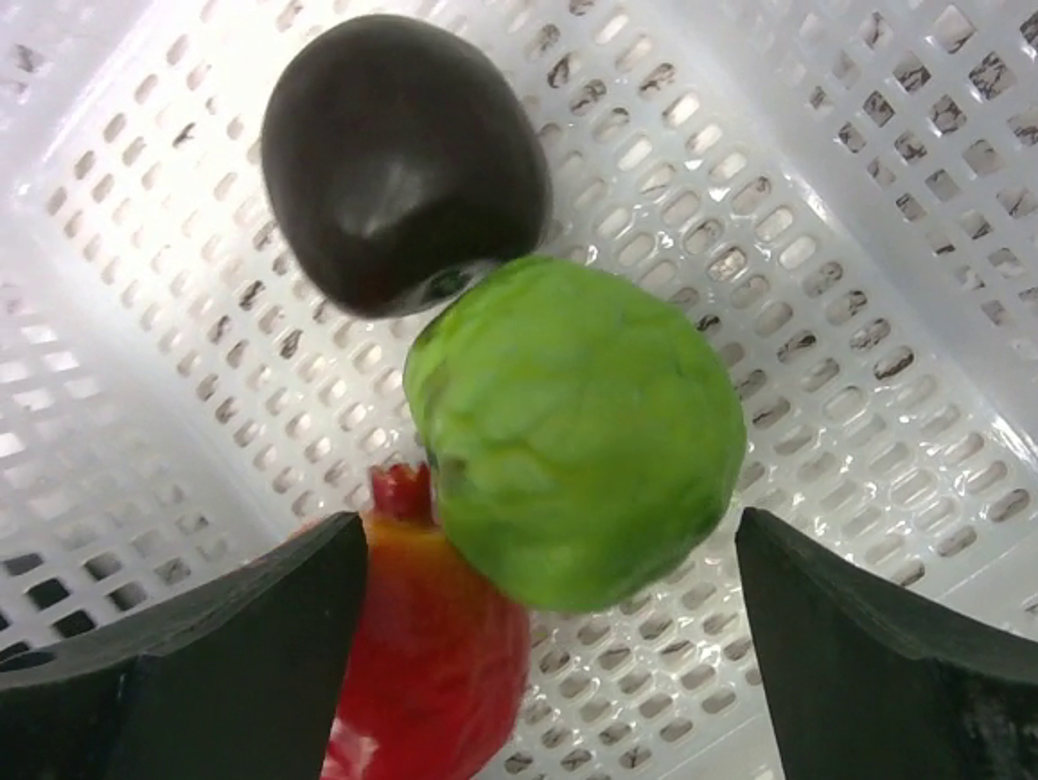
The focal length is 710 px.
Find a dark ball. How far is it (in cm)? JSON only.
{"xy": [404, 160], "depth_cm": 13.6}
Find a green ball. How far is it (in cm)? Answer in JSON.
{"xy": [575, 434], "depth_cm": 12.2}
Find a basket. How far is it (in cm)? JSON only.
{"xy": [862, 236], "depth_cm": 17.6}
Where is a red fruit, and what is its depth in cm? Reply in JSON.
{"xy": [422, 674], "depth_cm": 14.4}
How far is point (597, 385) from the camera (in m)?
0.123
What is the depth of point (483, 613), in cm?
15.4
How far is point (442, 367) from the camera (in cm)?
13.4
